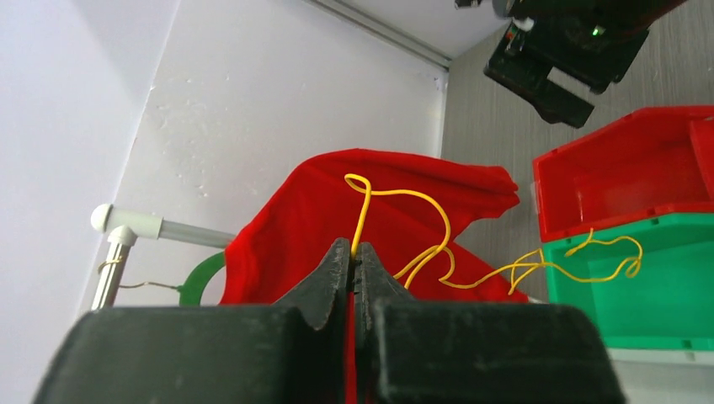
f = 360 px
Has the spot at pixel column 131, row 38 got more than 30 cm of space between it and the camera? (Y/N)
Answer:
Y
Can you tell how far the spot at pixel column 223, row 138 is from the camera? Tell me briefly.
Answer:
Close to 63.3 cm.
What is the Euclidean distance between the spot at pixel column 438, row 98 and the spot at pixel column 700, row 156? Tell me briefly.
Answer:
Looks like 56.6 cm.
